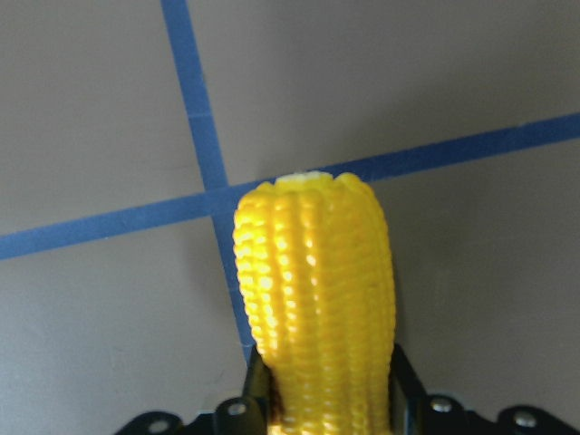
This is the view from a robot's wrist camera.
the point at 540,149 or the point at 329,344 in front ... point at 329,344
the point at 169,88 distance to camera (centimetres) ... 16.3
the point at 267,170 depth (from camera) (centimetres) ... 16.7
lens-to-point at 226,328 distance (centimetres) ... 17.7
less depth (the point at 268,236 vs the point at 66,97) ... point at 268,236
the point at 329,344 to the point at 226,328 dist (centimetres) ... 6.2
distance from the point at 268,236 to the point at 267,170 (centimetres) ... 4.8
